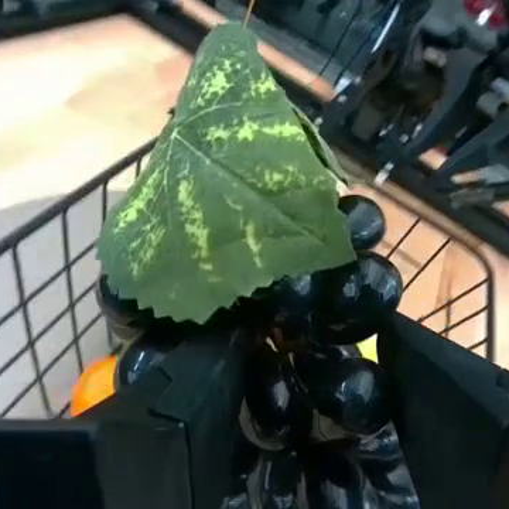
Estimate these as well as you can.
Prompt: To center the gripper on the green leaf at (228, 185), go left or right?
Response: In the photo, the green leaf at (228, 185) is found to the left of the gripper.

